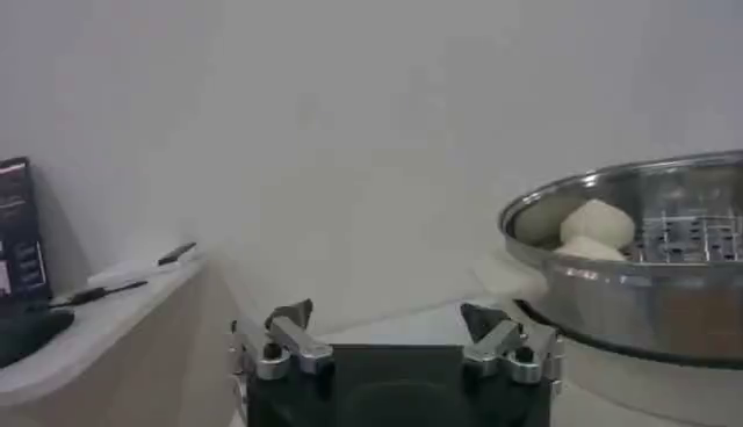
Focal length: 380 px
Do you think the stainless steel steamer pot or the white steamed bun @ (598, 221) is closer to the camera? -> stainless steel steamer pot
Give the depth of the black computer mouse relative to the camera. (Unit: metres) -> 0.444
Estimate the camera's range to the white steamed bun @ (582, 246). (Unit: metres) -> 0.353
